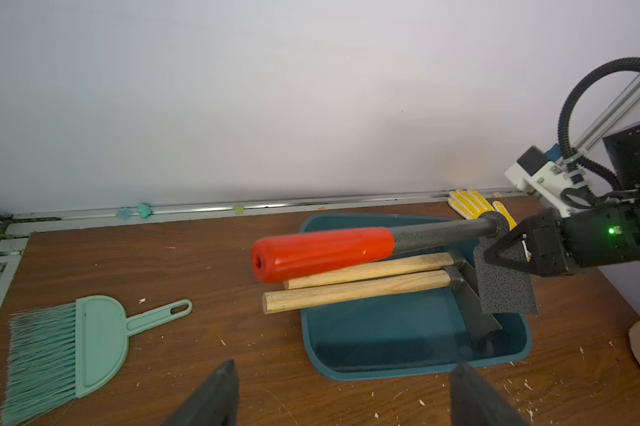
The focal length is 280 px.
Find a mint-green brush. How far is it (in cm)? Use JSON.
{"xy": [68, 342], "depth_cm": 34.6}
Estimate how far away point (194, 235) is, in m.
0.481
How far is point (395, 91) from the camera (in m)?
0.461
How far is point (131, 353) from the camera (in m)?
0.359
